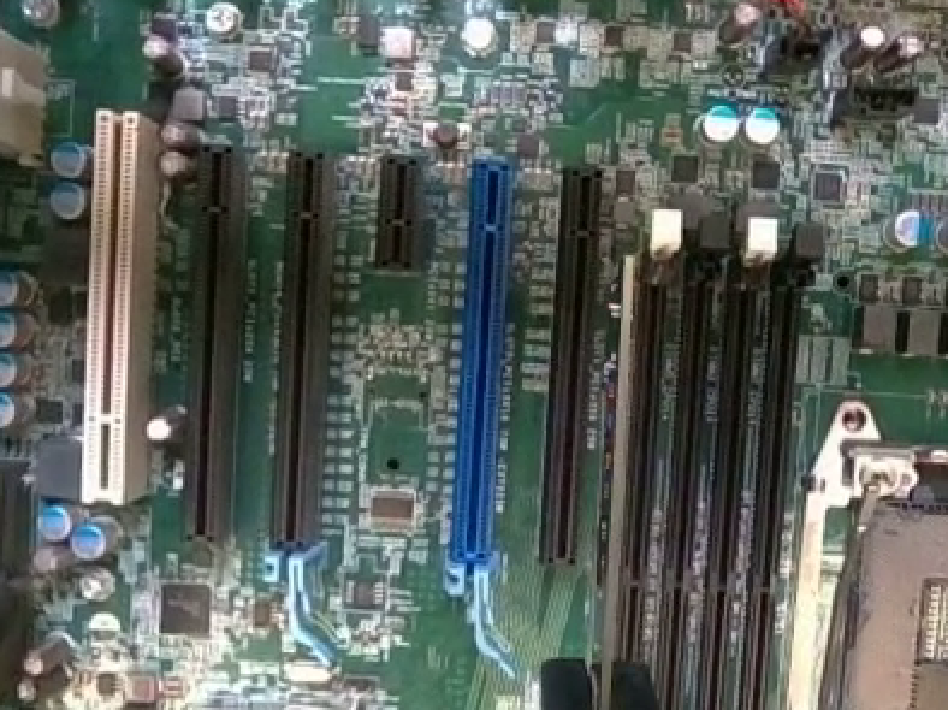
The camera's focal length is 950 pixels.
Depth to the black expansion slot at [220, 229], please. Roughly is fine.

21 centimetres

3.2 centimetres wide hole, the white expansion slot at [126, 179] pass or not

yes

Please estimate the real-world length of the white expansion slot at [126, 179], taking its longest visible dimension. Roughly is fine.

8 centimetres

